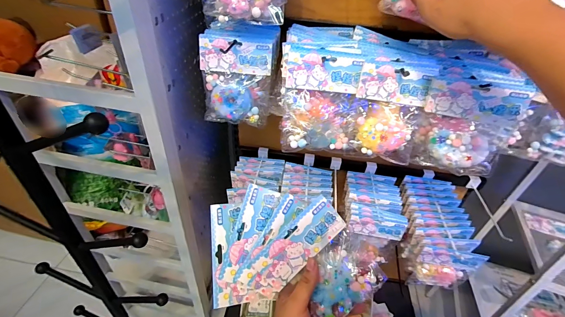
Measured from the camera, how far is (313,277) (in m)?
0.36

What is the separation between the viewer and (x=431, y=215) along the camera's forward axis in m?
0.65

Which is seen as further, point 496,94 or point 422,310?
point 422,310

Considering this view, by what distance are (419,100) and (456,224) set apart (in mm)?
346

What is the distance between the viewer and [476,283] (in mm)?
929

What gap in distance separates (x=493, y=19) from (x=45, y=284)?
1399 millimetres

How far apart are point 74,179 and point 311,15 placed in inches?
35.58

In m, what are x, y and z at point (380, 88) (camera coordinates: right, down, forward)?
(0.157, -0.113, 0.444)

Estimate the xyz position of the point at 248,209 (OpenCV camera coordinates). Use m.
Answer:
(-0.046, 0.069, 0.374)

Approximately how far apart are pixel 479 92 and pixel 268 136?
48.4cm

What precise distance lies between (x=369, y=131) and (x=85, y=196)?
952 mm

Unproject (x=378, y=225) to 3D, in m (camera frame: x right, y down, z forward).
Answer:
(0.222, 0.154, 0.636)

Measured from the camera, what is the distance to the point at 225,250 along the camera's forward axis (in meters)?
0.37

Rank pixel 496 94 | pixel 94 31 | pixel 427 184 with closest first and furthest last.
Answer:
pixel 496 94, pixel 94 31, pixel 427 184

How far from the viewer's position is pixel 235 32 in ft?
1.61

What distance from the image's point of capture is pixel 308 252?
373 mm

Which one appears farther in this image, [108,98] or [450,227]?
[450,227]

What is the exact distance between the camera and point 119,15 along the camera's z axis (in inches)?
14.15

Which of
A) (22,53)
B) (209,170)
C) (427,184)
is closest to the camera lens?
(427,184)

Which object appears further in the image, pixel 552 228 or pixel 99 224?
pixel 99 224

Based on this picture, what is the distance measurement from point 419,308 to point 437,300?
0.357ft

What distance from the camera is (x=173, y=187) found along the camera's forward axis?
559 millimetres

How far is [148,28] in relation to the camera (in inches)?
15.76
